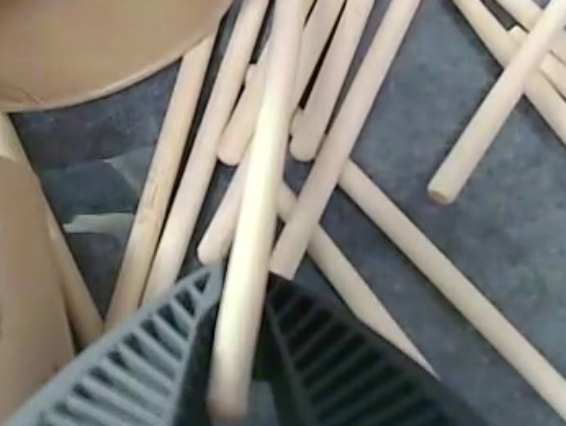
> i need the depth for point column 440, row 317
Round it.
The camera sees point column 440, row 317 at a depth of 6 in.
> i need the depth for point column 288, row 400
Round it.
The camera sees point column 288, row 400 at a depth of 4 in.
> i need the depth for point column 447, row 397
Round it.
The camera sees point column 447, row 397 at a depth of 4 in.
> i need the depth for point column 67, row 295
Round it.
The camera sees point column 67, row 295 at a depth of 6 in.
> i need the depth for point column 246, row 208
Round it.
The camera sees point column 246, row 208 at a depth of 4 in.
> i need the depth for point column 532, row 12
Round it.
The camera sees point column 532, row 12 at a depth of 7 in.
